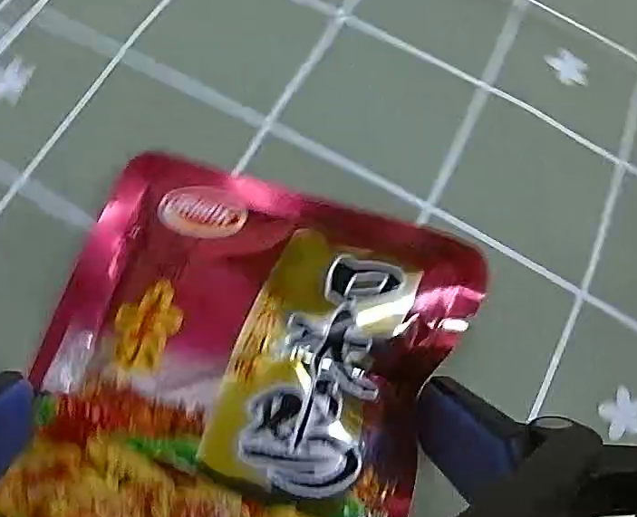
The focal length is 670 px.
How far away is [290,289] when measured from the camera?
136 mm

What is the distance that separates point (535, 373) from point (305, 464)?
6.0cm

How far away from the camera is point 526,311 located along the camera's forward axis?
155 mm

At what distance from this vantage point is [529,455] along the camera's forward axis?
8.4cm

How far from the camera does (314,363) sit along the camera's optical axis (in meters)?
0.132

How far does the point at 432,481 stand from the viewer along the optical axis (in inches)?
5.27

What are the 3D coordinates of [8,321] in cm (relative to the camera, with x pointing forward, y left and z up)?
(13.3, 6.8, -1.5)

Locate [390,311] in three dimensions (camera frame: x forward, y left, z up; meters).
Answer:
(0.138, -0.015, -0.011)

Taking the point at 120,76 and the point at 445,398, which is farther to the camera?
the point at 120,76

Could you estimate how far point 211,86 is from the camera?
0.168 metres

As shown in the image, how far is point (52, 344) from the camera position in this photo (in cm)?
12.8

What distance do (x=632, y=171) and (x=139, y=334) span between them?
0.483 feet

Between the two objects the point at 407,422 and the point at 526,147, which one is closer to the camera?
the point at 407,422

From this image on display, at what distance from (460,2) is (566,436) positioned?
0.155 meters

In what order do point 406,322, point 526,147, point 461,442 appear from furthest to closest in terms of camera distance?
point 526,147 > point 406,322 > point 461,442

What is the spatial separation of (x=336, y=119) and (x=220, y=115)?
0.100ft

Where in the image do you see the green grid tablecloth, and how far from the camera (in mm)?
(486, 50), 190 mm

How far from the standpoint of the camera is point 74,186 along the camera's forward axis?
14.9 cm
